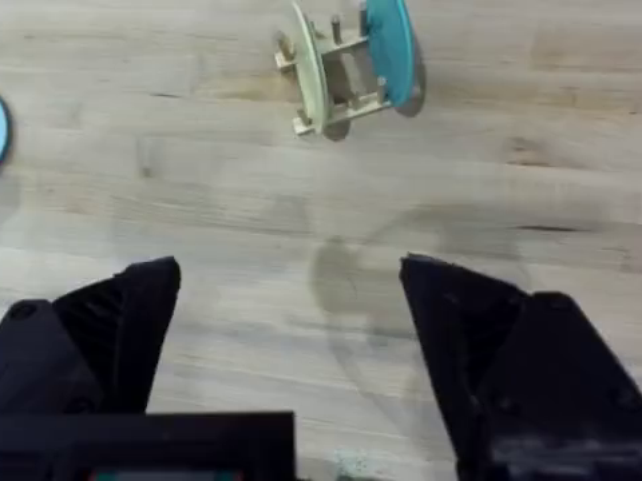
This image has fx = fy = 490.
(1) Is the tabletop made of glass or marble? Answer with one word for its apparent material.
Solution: Wood
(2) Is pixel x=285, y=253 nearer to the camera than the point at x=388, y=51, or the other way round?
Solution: the point at x=388, y=51
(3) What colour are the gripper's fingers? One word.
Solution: Black
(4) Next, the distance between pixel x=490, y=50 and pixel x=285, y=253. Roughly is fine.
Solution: 28 centimetres
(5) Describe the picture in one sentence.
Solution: A black two-fingered gripper is over a light wooden surface, with two discs standing upright in a small pale rack near the top.
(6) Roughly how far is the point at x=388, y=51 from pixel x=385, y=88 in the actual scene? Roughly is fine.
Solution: 3 centimetres
